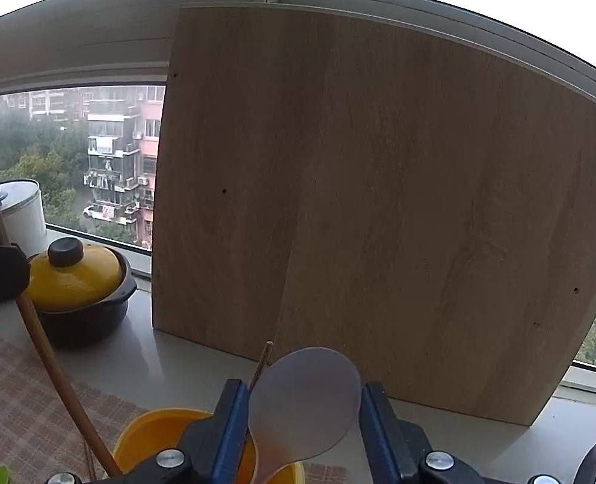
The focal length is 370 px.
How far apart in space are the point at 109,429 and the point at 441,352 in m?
0.385

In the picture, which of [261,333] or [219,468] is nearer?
[219,468]

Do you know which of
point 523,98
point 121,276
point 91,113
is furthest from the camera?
point 91,113

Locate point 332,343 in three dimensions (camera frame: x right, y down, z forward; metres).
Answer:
(0.041, 0.118, 0.422)

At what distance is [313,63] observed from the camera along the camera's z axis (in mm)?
334

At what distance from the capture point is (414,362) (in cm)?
40.7

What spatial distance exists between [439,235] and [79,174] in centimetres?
59.4

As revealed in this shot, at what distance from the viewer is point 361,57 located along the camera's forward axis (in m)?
0.323

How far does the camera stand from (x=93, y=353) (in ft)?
1.347

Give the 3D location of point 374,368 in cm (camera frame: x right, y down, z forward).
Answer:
(9.4, 15.2, 42.0)

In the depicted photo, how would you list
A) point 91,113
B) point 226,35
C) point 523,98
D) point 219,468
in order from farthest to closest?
1. point 91,113
2. point 226,35
3. point 523,98
4. point 219,468

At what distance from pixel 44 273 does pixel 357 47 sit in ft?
1.447

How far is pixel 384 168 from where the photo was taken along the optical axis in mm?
351

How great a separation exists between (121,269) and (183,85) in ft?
0.833

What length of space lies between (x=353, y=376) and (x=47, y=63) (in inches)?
23.67

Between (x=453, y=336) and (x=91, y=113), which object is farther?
(x=91, y=113)

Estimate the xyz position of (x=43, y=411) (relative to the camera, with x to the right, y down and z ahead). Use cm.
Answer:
(-29.2, 18.1, 31.3)

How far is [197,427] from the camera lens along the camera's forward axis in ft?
0.290

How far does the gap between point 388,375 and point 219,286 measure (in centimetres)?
23.3

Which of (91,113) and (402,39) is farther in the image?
(91,113)

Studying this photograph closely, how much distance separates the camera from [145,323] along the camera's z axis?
1.586ft

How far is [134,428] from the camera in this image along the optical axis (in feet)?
0.641

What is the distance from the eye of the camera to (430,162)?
13.34 inches
